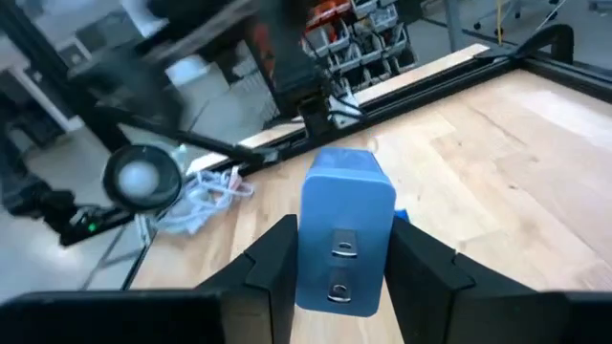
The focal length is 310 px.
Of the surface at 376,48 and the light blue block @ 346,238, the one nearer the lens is the light blue block @ 346,238.
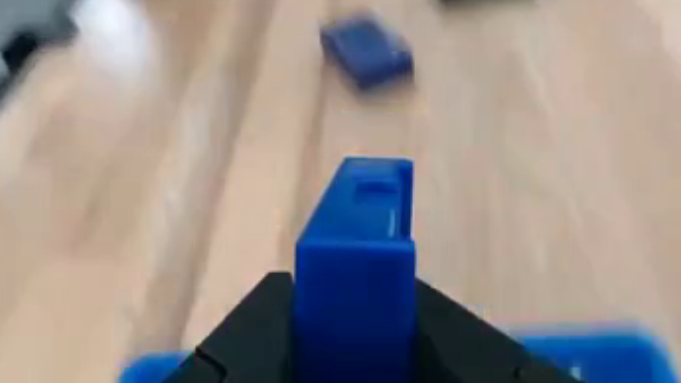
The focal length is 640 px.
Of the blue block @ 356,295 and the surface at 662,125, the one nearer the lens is the blue block @ 356,295.
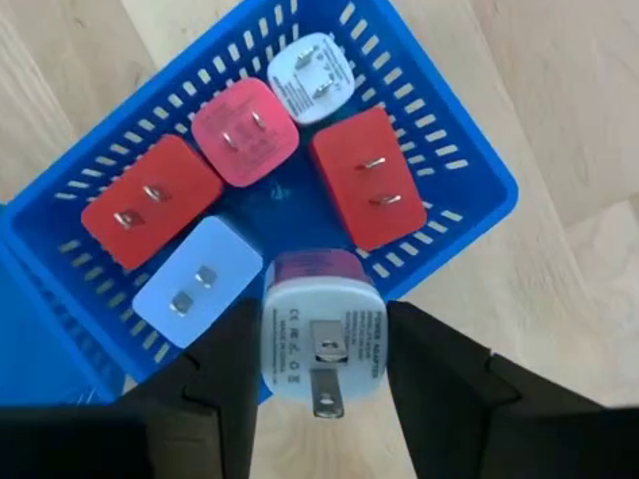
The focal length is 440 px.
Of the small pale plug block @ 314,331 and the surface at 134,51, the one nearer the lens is the small pale plug block @ 314,331.
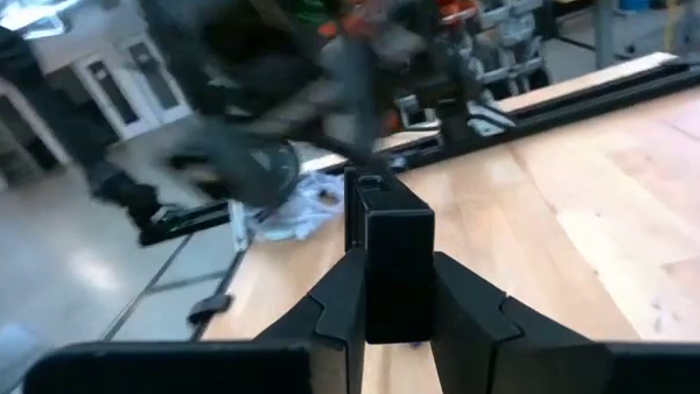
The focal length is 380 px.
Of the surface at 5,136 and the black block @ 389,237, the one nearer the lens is the black block @ 389,237.
